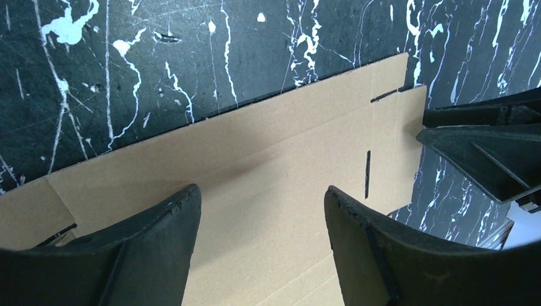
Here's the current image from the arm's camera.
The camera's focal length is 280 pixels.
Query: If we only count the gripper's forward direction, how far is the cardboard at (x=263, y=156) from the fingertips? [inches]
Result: 1.0
